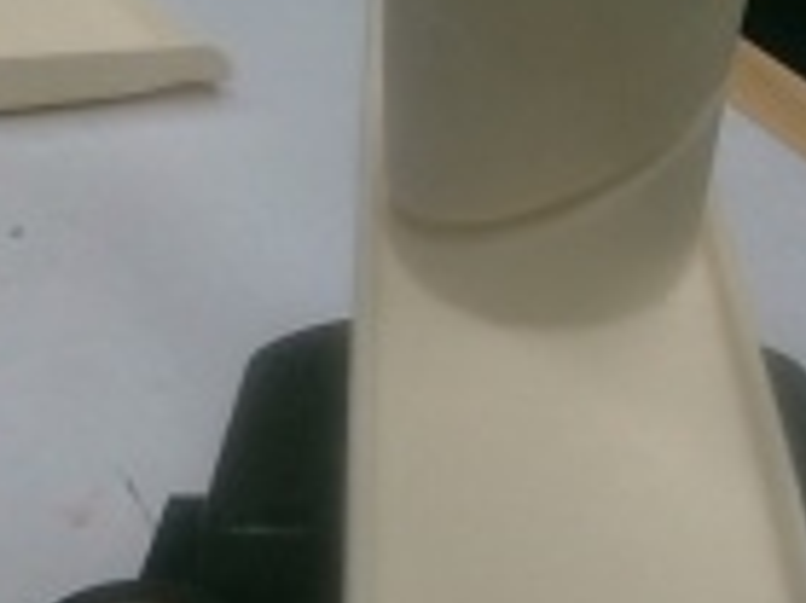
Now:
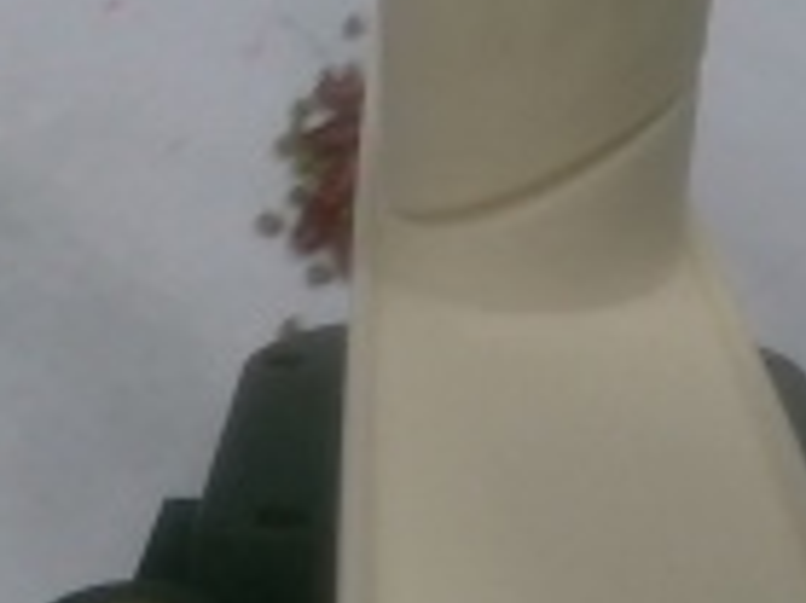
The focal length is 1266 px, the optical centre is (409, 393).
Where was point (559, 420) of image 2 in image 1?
moved
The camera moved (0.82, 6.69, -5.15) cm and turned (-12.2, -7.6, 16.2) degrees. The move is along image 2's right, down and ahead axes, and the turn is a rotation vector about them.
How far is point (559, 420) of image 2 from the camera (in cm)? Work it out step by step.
Match in image 1: it moved, so can't triangulate
Depth: about 8.9 cm
